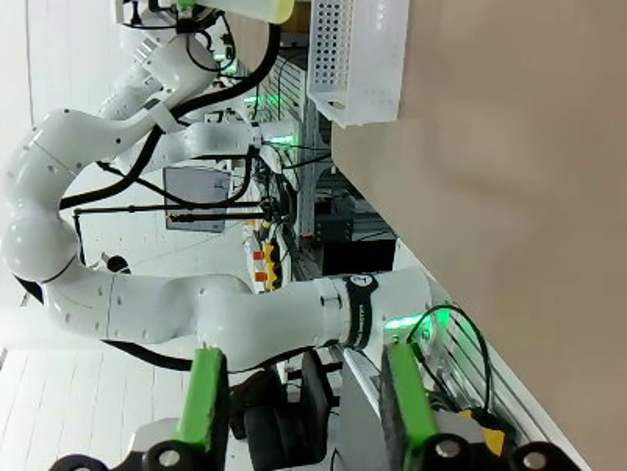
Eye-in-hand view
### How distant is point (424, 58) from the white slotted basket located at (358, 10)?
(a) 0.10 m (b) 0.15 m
a

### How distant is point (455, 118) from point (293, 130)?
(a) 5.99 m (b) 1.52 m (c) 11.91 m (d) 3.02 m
b

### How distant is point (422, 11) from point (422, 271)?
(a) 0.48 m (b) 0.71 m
a

